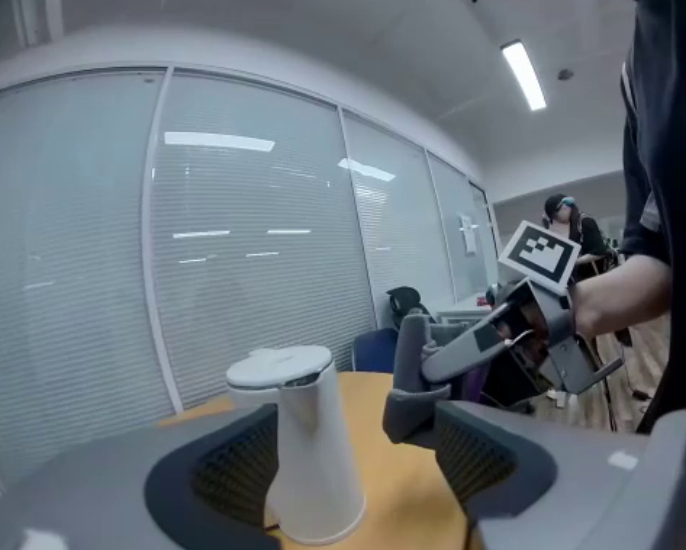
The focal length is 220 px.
viewer distance to the kettle located at (300, 440) - 7.5 inches
the point at (350, 241)/the point at (415, 350) closer to camera - The point at (415, 350)
range to the point at (430, 121) - 97.7 inches
range to the point at (486, 334) - 6.0 inches
